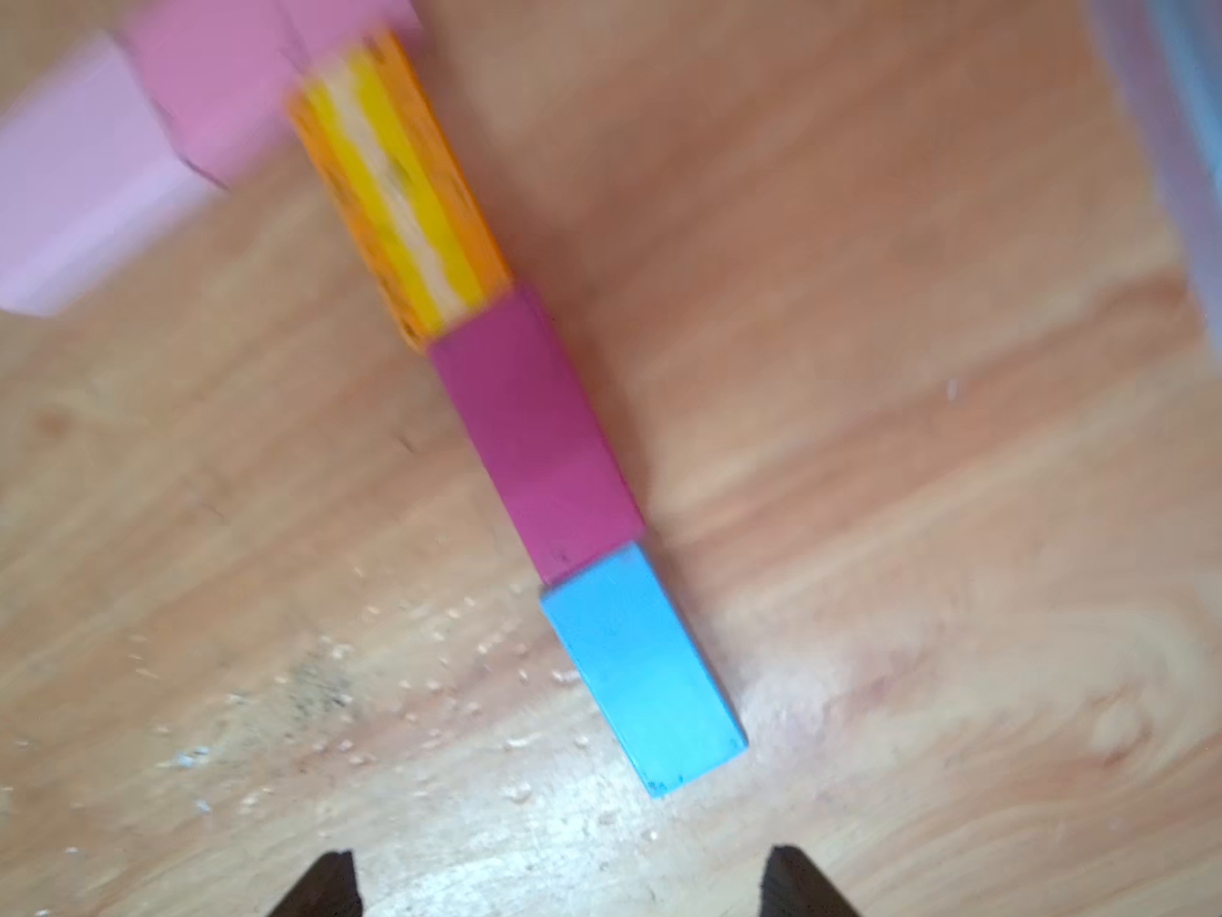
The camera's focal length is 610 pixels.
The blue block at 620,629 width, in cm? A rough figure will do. approximately 3 centimeters
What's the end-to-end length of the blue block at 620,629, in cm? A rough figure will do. approximately 6 centimeters
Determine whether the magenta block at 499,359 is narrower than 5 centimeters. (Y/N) Y
